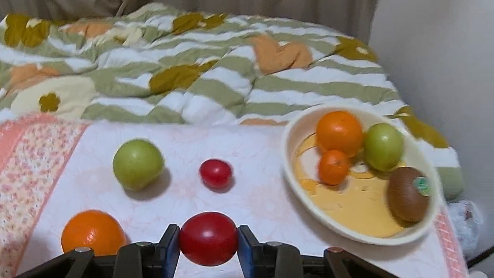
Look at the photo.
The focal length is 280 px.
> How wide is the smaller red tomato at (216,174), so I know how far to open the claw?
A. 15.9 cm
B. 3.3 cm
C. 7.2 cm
B. 3.3 cm
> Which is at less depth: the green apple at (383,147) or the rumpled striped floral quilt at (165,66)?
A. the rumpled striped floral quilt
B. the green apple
B. the green apple
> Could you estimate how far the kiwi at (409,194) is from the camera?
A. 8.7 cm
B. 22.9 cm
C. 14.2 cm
B. 22.9 cm
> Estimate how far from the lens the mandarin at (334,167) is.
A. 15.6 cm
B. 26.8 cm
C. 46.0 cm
B. 26.8 cm
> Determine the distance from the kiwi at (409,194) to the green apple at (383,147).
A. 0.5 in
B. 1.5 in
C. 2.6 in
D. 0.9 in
C. 2.6 in
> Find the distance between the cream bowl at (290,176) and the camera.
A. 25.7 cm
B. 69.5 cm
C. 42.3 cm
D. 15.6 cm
A. 25.7 cm
